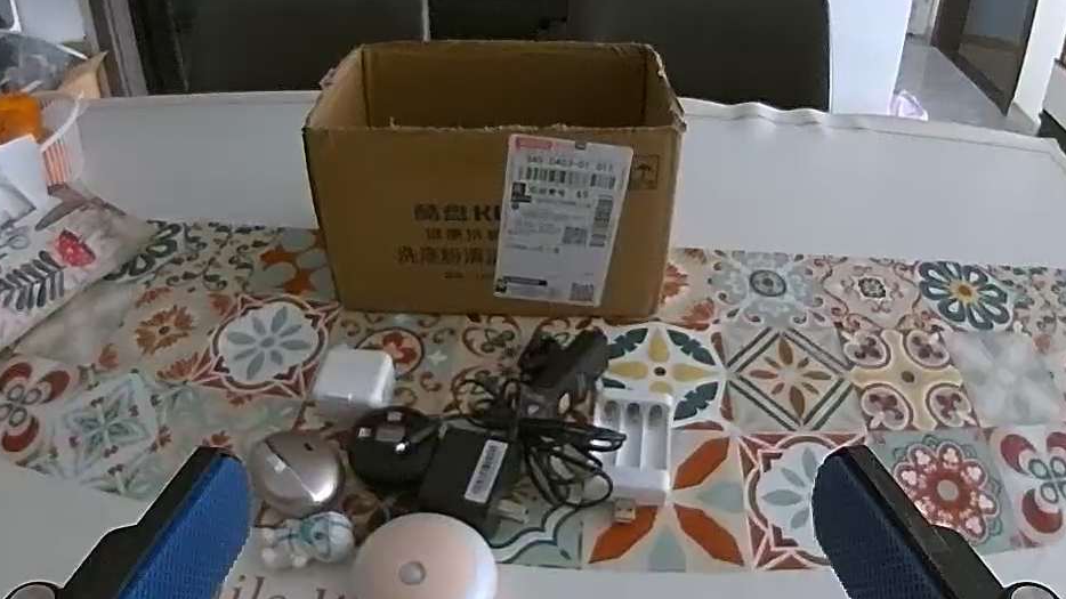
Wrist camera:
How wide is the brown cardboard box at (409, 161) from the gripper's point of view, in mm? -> Approx. 233 mm.
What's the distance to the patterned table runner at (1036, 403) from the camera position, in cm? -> Approx. 41.8 cm.
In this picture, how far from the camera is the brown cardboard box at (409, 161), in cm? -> Approx. 42.8 cm.
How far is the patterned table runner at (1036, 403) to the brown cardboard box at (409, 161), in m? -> Approx. 0.483 m.
